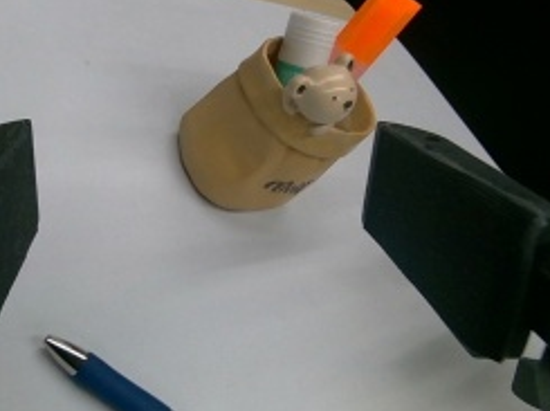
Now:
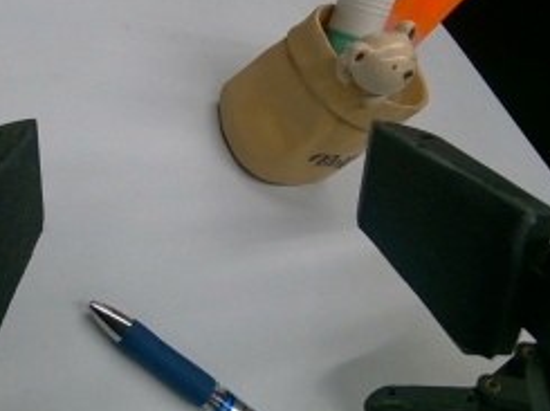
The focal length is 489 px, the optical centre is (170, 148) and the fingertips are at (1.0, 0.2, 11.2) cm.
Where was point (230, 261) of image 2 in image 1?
[189, 289]
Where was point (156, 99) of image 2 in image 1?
[115, 133]
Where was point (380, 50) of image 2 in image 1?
[320, 82]
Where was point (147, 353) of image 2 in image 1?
[102, 386]
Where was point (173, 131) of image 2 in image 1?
[132, 162]
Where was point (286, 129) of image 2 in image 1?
[240, 157]
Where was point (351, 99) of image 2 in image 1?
[298, 129]
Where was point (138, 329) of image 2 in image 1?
[93, 362]
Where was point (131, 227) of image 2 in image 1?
[89, 260]
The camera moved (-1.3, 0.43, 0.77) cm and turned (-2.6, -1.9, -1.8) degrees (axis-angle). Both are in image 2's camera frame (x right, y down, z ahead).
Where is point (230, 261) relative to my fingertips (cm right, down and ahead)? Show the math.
In image 1: (189, 289)
Lens distortion: small
Without the rotation = (189, 289) rotated by (2.6, 1.9, 1.8) degrees = (201, 266)
Disparity in x = 201 − 230 = -29 px
Pixels from centre = 201 − 170 = 31 px
Depth = (focal length × move right − pixels from centre × move ahead) ÷ disparity = (489 × (-1.3) − 31 × 0.77) ÷ (-29) = (-635.7 − 23.87) ÷ (-29) = -659.57 ÷ (-29) = 22.7 cm
Right of the camera = (x − centre x) × depth ÷ focal length = (230 − 170) × 22.7 ÷ 489 = 2.8 cm
Down from the camera = (y − centre y) × depth ÷ focal length = (261 − 148) × 22.7 ÷ 489 = 5.2 cm
Offset = (right, down, depth) − fingertips = (2.8, 5.2, 22.7) − (1.0, 0.2, 11.2) = (1.8, 5.0, 11.5) cm
Between the fingers? no
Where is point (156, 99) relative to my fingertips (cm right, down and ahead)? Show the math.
In image 1: (115, 133)
Lens distortion: small
Without the rotation = (115, 133) rotated by (2.6, 1.9, 1.8) degrees = (132, 109)
Disparity in x = 132 − 156 = -24 px
Pixels from centre = 132 − 170 = -38 px
Depth = (focal length × move right − pixels from centre × move ahead) ÷ disparity = (489 × (-1.3) − (-38) × 0.77) ÷ (-24) = (-635.7 − (-29.26)) ÷ (-24) = -606.44 ÷ (-24) = 25.3 cm
Right of the camera = (x − centre x) × depth ÷ focal length = (156 − 170) × 25.3 ÷ 489 = -0.7 cm
Down from the camera = (y − centre y) × depth ÷ focal length = (99 − 148) × 25.3 ÷ 489 = -2.5 cm
Offset = (right, down, depth) − fingertips = (-0.7, -2.5, 25.3) − (1.0, 0.2, 11.2) = (-1.7, -2.7, 14.1) cm
Between the fingers? no
